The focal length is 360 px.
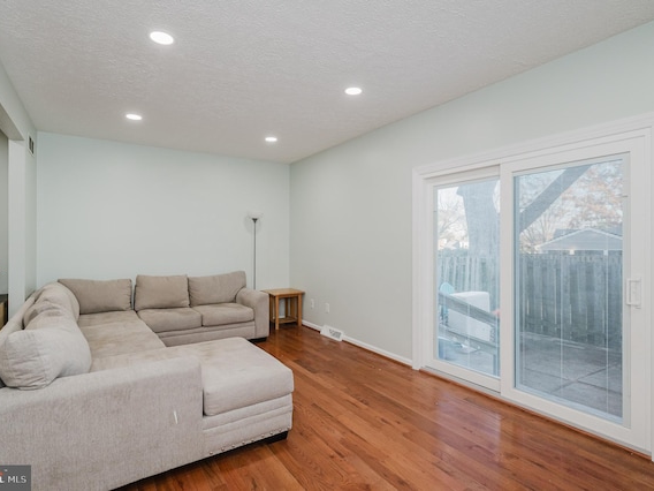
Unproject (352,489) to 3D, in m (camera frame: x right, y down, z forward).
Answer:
(0.14, 1.30, 1.94)

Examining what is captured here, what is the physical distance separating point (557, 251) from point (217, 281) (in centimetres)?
405

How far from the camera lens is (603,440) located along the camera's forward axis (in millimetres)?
2404

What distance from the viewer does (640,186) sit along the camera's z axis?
2.27m

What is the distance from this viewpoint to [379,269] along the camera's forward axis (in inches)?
167

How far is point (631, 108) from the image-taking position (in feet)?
7.59

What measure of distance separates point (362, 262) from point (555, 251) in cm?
217

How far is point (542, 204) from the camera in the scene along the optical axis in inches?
111

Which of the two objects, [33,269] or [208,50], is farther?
[33,269]

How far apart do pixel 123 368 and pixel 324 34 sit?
2.31 metres

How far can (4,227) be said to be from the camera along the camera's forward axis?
396 centimetres

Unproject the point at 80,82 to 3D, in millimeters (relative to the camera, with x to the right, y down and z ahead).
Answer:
(-2035, -1341, 2931)

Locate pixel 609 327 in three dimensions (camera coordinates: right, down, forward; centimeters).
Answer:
(190, 55, 247)

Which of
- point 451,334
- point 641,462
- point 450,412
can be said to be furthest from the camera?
point 451,334

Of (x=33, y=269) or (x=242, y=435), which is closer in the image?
(x=242, y=435)

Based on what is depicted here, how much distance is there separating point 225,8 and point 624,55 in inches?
98.0

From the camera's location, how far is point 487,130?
3.11 metres

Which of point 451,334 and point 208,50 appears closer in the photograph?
point 208,50

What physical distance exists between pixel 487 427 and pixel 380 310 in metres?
1.79

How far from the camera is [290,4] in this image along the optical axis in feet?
6.56

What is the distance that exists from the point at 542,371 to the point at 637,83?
2.07 metres

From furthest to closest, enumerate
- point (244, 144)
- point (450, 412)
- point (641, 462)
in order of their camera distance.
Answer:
point (244, 144) → point (450, 412) → point (641, 462)

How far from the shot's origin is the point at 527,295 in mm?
2904
